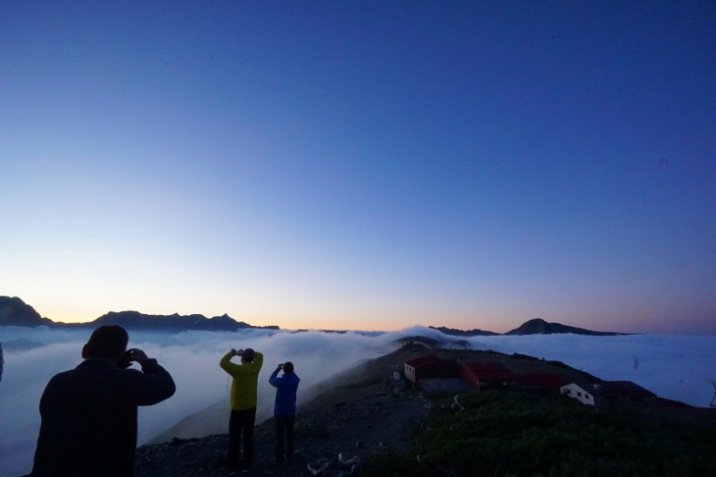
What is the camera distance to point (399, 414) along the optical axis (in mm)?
20516

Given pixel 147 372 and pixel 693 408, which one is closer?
pixel 147 372

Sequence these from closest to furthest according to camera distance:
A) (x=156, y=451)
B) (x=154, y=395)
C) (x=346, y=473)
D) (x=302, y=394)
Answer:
(x=154, y=395) < (x=346, y=473) < (x=156, y=451) < (x=302, y=394)

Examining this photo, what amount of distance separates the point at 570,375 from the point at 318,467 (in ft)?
150

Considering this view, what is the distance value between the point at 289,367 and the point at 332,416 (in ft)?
42.1

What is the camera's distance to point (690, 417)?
2547 centimetres

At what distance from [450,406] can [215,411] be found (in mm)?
41231

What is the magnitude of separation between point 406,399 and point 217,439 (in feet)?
57.2

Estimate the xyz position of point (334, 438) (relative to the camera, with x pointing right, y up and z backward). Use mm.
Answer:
(-897, -7721, -14109)

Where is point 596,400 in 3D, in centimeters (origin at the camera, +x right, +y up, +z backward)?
(1841, -1249, -2823)

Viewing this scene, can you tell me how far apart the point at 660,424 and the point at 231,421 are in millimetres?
16312

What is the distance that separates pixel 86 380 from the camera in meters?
2.92

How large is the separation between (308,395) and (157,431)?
18.0 metres

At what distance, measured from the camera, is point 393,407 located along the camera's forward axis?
23.6 metres

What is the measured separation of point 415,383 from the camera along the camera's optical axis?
3750 cm

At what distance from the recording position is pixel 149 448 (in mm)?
11977

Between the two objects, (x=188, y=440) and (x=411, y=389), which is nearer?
(x=188, y=440)

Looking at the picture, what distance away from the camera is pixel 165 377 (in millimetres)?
3369

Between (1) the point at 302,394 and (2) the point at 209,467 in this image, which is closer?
(2) the point at 209,467

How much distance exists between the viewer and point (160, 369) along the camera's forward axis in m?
3.52

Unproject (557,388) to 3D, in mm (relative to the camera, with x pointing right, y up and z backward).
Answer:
(17923, -13432, -32750)

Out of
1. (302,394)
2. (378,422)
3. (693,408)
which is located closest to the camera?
(378,422)

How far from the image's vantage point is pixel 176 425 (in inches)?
1747
